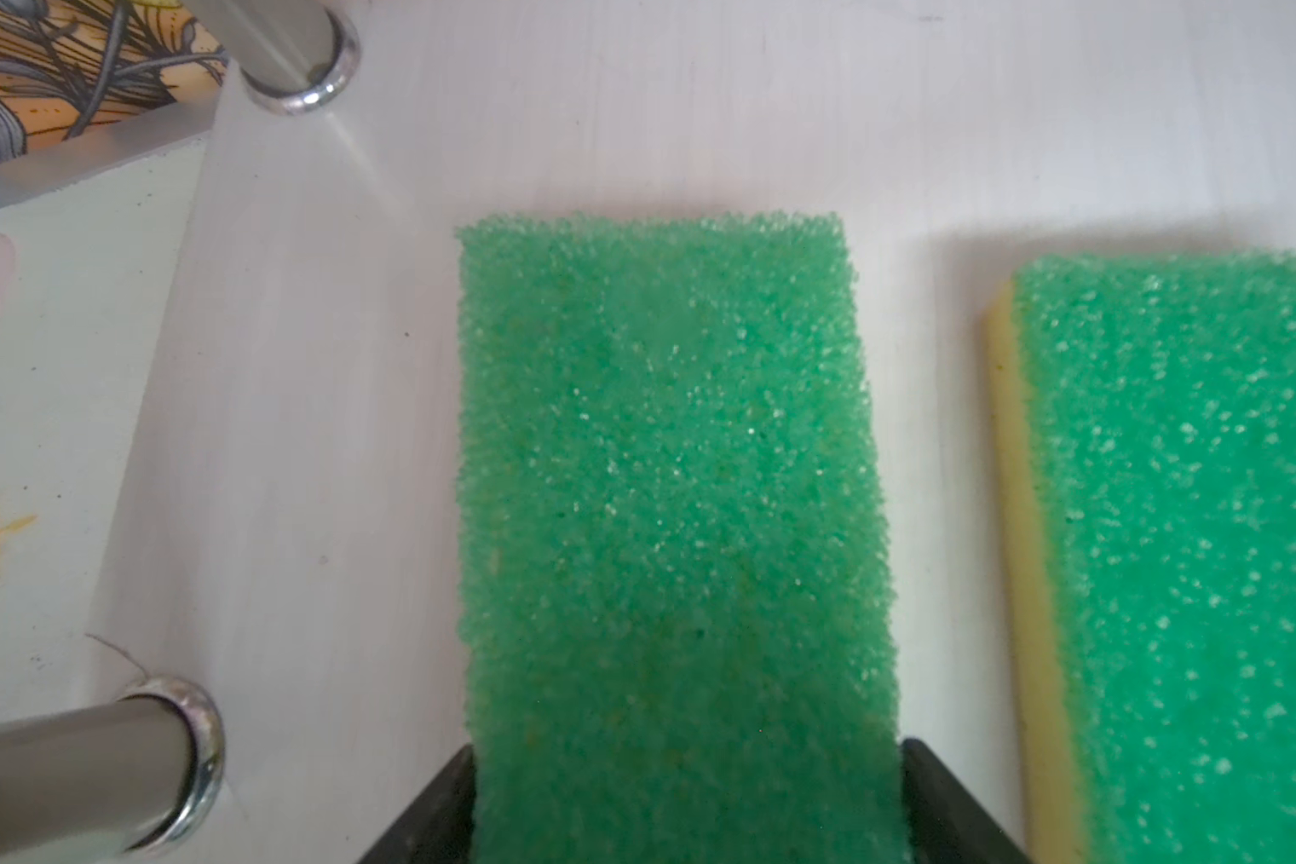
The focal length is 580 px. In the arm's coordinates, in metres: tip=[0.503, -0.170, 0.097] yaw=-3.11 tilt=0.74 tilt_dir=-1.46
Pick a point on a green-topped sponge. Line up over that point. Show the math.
Green-topped sponge: pixel (1280, 734)
Going straight down, the gripper lands at: (690, 783)
Gap right in the image ~ 0.091 m
Gap up in the image ~ 0.008 m
Image right, in the arm's axes = (cos(yaw), sin(yaw)) = (cos(-3.11), sin(-3.11)) = (-1.000, -0.032)
Image up, in the arm's axes = (-sin(yaw), cos(yaw)) = (0.032, -1.000)
Move = gap right * image right + gap up * image up = 0.091 * (-1.000, -0.032) + 0.008 * (0.032, -1.000) = (-0.091, -0.011) m
New position = tip + move = (0.503, -0.170) + (-0.091, -0.011) = (0.412, -0.181) m
Length of the move = sqrt((-0.091)**2 + (-0.011)**2) = 0.092 m
Lined up before moving (within 0.02 m)? 0.092 >= 0.02, so no
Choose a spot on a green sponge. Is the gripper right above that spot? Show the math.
Green sponge: pixel (677, 584)
Going straight down, the gripper lands at: (690, 783)
Gap right in the image ~ 0.000 m
Gap up in the image ~ 0.029 m
Image right, in the arm's axes = (cos(yaw), sin(yaw)) = (cos(-3.11), sin(-3.11)) = (-1.000, -0.032)
Image up, in the arm's axes = (-sin(yaw), cos(yaw)) = (0.032, -1.000)
Move = gap right * image right + gap up * image up = 0.000 * (-1.000, -0.032) + 0.029 * (0.032, -1.000) = (0.001, -0.029) m
New position = tip + move = (0.503, -0.170) + (0.001, -0.029) = (0.504, -0.199) m
Length of the move = sqrt(0.001**2 + (-0.029)**2) = 0.029 m
Lined up (within 0.02 m)? 0.029 >= 0.02, so no
